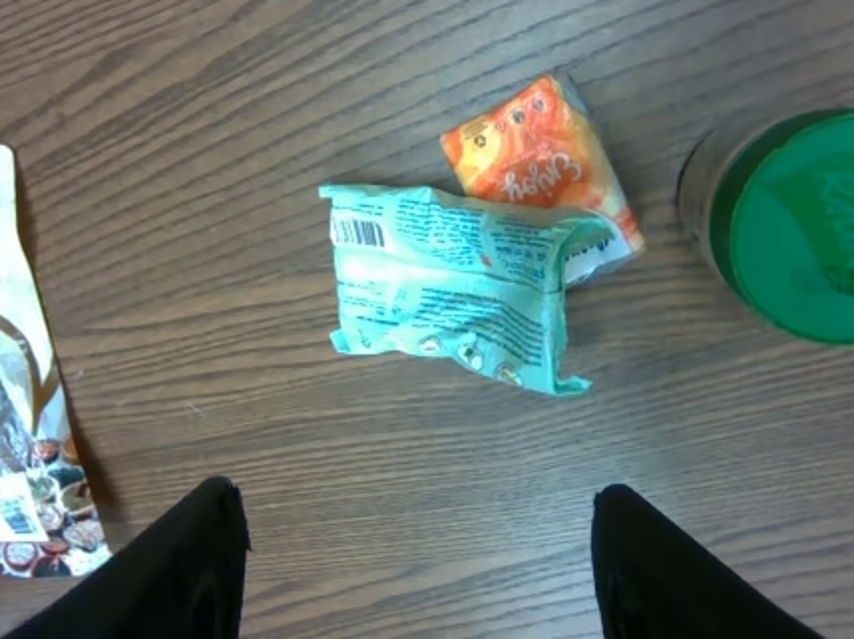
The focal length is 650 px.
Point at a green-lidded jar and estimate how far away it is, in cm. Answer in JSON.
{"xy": [849, 221], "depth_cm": 17.6}
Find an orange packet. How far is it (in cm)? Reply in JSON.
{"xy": [538, 158], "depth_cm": 24.0}
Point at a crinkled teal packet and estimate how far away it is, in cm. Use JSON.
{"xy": [450, 281], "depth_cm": 25.0}
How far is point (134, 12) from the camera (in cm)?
28.7
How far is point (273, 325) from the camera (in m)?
0.312
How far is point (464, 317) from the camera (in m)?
0.252
